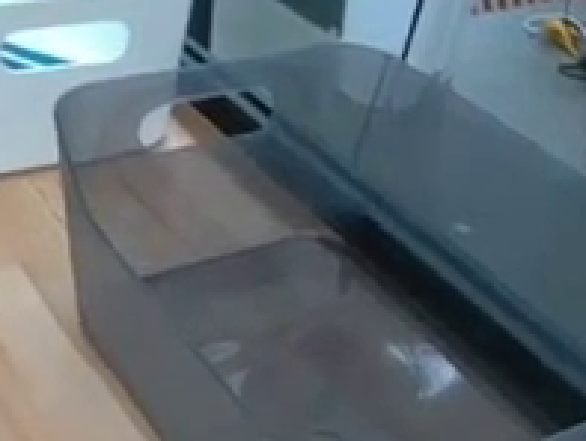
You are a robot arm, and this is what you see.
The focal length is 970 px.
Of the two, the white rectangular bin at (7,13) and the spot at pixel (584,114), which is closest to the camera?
white rectangular bin at (7,13)
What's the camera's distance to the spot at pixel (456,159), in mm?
369
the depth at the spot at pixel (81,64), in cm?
41.7
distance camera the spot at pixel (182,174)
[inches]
14.5
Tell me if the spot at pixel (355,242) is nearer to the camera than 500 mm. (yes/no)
Yes.
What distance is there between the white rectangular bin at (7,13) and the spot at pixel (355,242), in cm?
16.8
